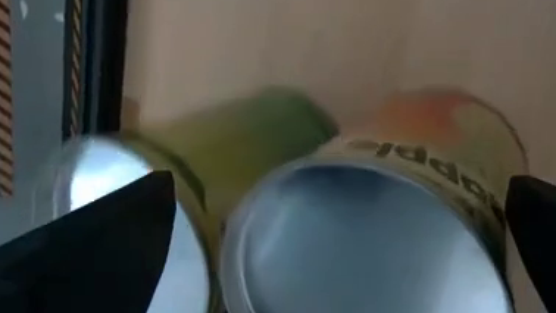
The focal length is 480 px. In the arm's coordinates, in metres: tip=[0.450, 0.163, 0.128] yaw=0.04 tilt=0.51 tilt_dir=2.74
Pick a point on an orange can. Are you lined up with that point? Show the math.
Orange can: pixel (366, 275)
Going straight down, the gripper lands at: (353, 200)
Error right in the image ≈ 0.006 m
Error up in the image ≈ -0.014 m
Image right, in the arm's axes = (cos(yaw), sin(yaw)) = (cos(0.04), sin(0.04)) = (0.999, 0.040)
Image up, in the arm's axes = (-sin(yaw), cos(yaw)) = (-0.040, 0.999)
Move = error right × image right + error up × image up = 0.006 × (0.999, 0.040) + (-0.014) × (-0.040, 0.999) = (0.007, -0.014) m
Goal = tip + move = (0.450, 0.163) + (0.007, -0.014) = (0.457, 0.149) m
Distance to move = √(0.007² + (-0.014)²) = 0.016 m
Lined up (within 0.02 m)? 0.016 < 0.02, so yes
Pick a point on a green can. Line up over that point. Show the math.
Green can: pixel (180, 287)
Going straight down, the gripper lands at: (353, 200)
Error right in the image ≈ -0.041 m
Error up in the image ≈ -0.025 m
Image right, in the arm's axes = (cos(yaw), sin(yaw)) = (cos(0.04), sin(0.04)) = (0.999, 0.040)
Image up, in the arm's axes = (-sin(yaw), cos(yaw)) = (-0.040, 0.999)
Move = error right × image right + error up × image up = -0.041 × (0.999, 0.040) + (-0.025) × (-0.040, 0.999) = (-0.040, -0.027) m
Goal = tip + move = (0.450, 0.163) + (-0.040, -0.027) = (0.410, 0.136) m
Distance to move = √((-0.040)² + (-0.027)²) = 0.048 m
Lined up already (within 0.02 m)? 0.048 ≥ 0.02, so no
